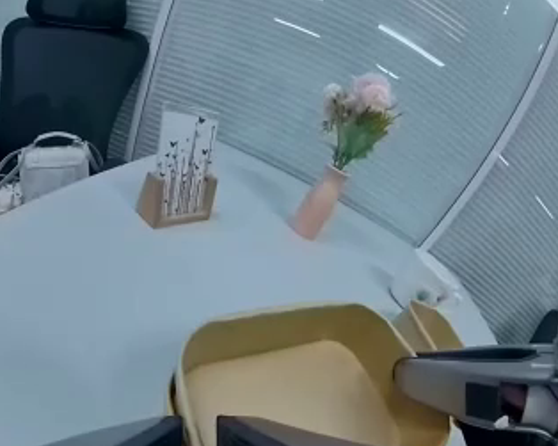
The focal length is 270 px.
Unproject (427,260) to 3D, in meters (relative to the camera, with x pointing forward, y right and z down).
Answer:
(0.499, 0.281, 0.060)

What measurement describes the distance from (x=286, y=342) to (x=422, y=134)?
865 mm

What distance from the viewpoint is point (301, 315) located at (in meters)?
0.166

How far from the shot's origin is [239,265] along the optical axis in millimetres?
322

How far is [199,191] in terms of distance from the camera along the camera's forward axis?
359 mm

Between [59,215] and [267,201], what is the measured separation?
398mm

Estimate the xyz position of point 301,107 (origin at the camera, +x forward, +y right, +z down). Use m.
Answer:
(0.843, 0.076, -0.354)

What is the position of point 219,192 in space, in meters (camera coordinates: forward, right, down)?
(0.495, -0.108, -0.058)

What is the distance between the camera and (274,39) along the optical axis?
0.775 metres

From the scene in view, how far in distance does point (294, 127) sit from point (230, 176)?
0.358 m

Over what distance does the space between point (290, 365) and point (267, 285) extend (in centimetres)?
15.3

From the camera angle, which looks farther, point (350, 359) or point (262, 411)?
point (350, 359)

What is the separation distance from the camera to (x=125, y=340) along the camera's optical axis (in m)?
0.162

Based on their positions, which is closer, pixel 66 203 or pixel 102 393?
pixel 102 393

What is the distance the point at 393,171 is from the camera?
0.879m

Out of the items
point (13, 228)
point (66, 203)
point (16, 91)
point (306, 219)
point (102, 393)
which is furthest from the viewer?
point (16, 91)

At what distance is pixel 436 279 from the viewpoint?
43.0cm

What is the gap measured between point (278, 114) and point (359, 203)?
384 mm

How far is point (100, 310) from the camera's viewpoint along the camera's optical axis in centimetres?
17.1

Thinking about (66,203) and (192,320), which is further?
(66,203)

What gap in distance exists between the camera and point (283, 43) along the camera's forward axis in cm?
77.7

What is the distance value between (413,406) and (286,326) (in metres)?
0.110

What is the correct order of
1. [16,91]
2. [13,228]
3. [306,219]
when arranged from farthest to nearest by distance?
[16,91], [306,219], [13,228]
